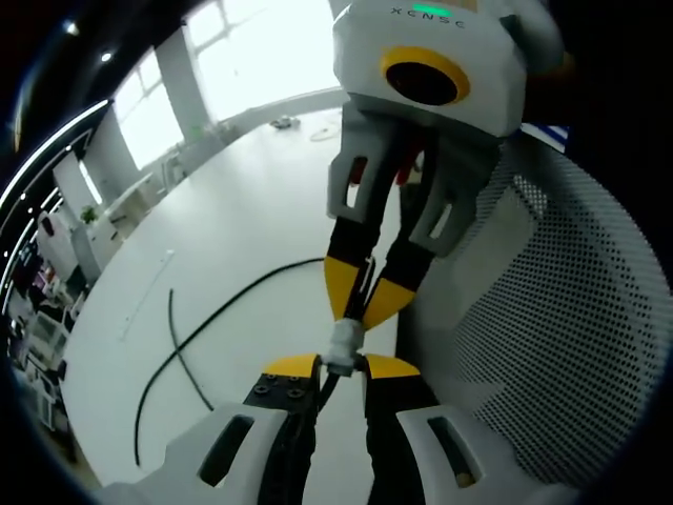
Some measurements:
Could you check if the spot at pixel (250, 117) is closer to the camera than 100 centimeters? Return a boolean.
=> false
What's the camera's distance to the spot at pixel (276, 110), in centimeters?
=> 191.6 centimeters
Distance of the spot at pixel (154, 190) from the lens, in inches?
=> 87.2 inches
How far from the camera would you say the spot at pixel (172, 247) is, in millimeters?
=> 506 millimeters
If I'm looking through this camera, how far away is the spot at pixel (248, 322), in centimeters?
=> 30.1 centimeters
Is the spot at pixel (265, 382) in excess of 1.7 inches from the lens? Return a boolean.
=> true
